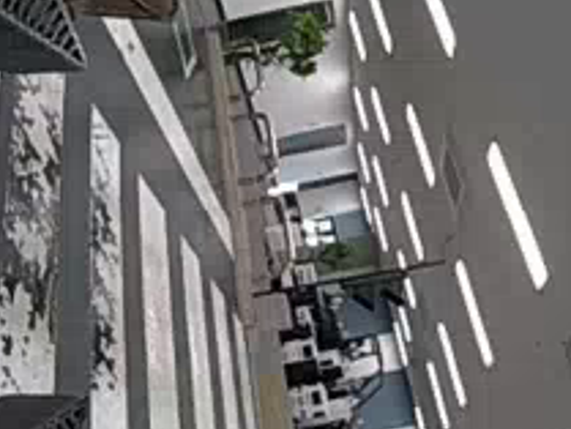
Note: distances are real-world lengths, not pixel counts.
[request] How distant is the spot at (151, 184) from the spot at (198, 394)?
[reply] Approx. 1.57 meters
[request] how far away is the spot at (129, 334) from the camera in this shot
[reply] Approx. 3.23 meters
[request] Along the viewing direction, how far away is the spot at (86, 375)?
[reply] Approx. 2.60 meters
[request] How far is the spot at (184, 195) from where the picture was taken?
[reply] Approx. 5.32 meters
